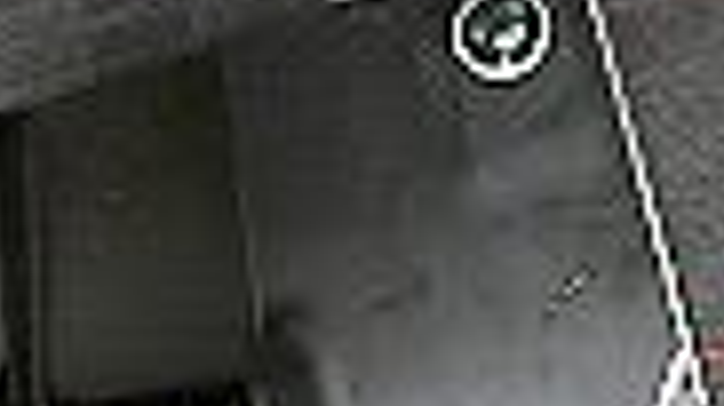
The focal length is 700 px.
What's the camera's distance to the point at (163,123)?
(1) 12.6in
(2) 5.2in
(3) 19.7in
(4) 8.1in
(3) 19.7in
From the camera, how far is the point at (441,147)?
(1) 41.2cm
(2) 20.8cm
(1) 41.2cm
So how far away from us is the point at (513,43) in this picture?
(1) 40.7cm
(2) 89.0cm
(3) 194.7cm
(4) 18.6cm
(1) 40.7cm
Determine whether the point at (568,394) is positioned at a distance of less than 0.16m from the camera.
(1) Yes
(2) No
(2) No
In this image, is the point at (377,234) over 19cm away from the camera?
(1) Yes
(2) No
(1) Yes
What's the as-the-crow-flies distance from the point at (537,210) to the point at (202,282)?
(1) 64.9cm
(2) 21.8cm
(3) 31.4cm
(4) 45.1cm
(2) 21.8cm
